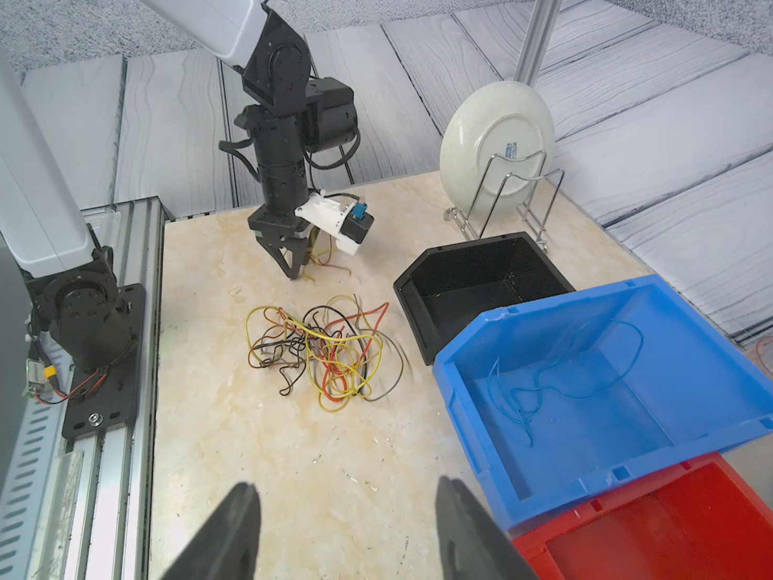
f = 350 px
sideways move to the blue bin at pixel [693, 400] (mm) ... 326 to the right
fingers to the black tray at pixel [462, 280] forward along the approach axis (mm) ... 369
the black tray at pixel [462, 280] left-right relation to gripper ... right
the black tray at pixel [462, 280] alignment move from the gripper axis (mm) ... 150 to the right, then 119 down
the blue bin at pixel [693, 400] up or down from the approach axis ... down
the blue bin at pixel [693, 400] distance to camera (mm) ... 336
